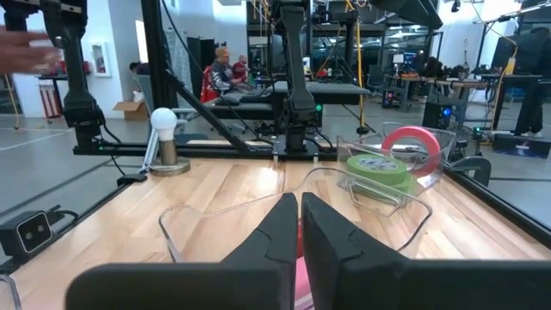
A straight line from the stapler tray at pixel (x=223, y=219) to the spot at (x=485, y=66) would be 559.3 cm long.
The stapler tray at pixel (x=223, y=219) is at a depth of 47.7 cm.
The spot at (x=485, y=66) lies at roughly 449.6 cm from the camera.
Checking the spot at (x=350, y=95) against the spot at (x=504, y=155), the farther from the camera turns out to be the spot at (x=504, y=155).
The z-distance from the camera to the spot at (x=116, y=251) is 39.3 cm.
The picture puts the spot at (x=403, y=186) at a depth of 53.8 cm.
The camera is separated from the spot at (x=50, y=230) by 40.2 cm.
The distance between the lens and the spot at (x=128, y=108) is 535.2 cm.
